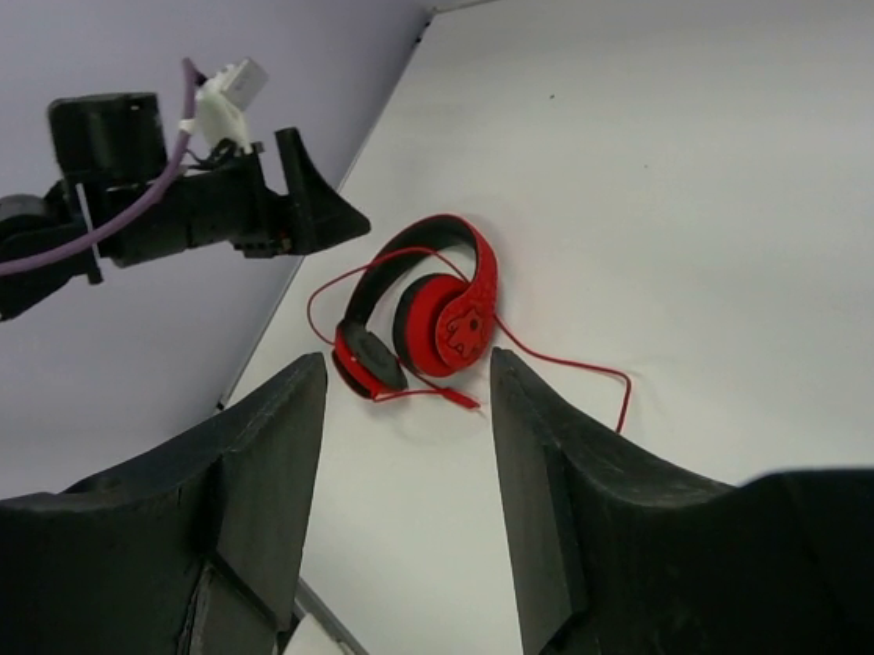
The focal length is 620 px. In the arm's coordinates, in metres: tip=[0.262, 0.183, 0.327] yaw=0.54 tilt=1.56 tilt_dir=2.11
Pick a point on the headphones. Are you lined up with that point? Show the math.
Headphones: at (445, 317)
Spot straight below the gripper: (779, 592)
Error right in the picture: about -0.157 m
Error up in the picture: about 0.212 m
Picture right, in the arm's axes = (cos(yaw), sin(yaw)) = (cos(0.54), sin(0.54)) = (0.858, 0.514)
Picture up, in the arm's axes = (-sin(yaw), cos(yaw)) = (-0.514, 0.858)
Move = error right * picture right + error up * picture up = -0.157 * (0.858, 0.514) + 0.212 * (-0.514, 0.858) = (-0.244, 0.101) m
Goal = tip + move = (0.262, 0.183) + (-0.244, 0.101) = (0.018, 0.284) m
Distance to move = sqrt((-0.244)^2 + 0.101^2) = 0.264 m
Lined up (within 0.02 m)? 0.264 >= 0.02, so no
